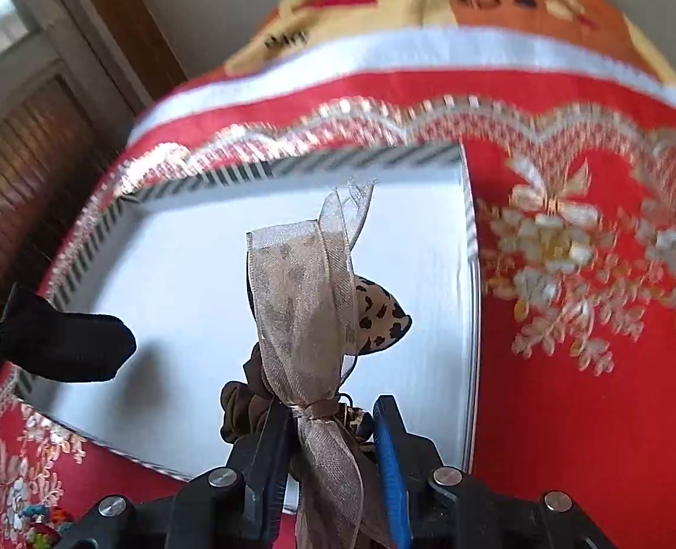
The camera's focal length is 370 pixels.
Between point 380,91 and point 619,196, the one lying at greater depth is point 380,91.
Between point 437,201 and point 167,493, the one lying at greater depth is point 437,201.
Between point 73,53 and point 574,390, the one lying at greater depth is point 73,53.
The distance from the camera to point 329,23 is 33.4 centimeters.
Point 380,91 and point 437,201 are 11.7 centimeters apart.
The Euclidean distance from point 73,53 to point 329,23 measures 48.6 centimeters.
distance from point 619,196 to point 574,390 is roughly 15.7 centimeters
